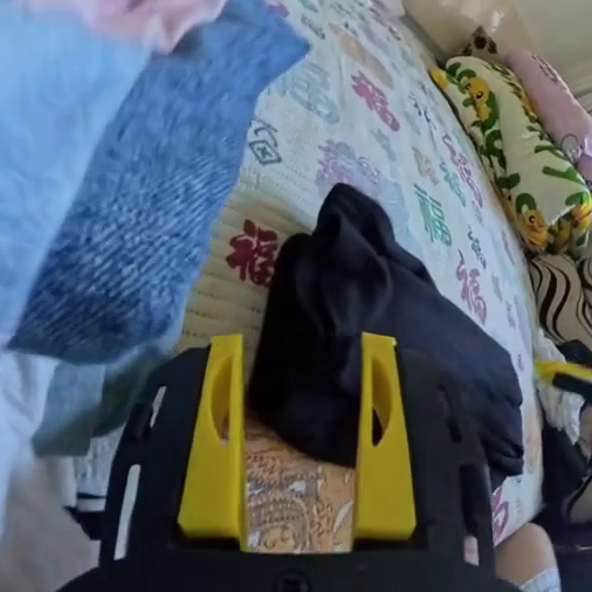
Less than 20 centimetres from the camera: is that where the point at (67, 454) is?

Yes

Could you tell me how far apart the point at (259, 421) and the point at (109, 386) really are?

Approx. 9.7 centimetres

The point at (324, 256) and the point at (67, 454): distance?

Approx. 17.2 centimetres

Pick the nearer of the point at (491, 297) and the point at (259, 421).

The point at (259, 421)

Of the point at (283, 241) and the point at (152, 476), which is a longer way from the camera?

The point at (283, 241)

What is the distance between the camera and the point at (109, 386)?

Approx. 11.3 centimetres

